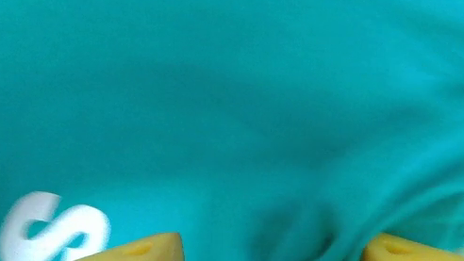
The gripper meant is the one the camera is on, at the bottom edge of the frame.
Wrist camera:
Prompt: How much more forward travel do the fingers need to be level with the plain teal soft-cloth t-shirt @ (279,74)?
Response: ~8.4 centimeters

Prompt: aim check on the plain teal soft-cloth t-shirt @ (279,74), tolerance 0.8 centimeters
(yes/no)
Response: no

